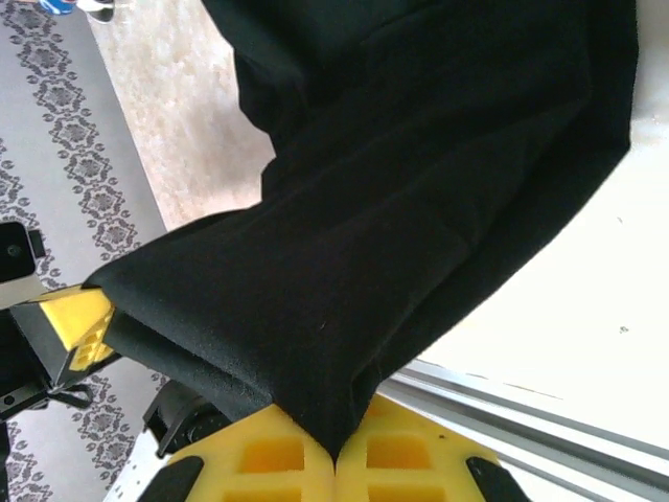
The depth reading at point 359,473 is 0.061m.
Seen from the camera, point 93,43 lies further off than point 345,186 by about 0.487m.
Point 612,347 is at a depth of 0.189m.
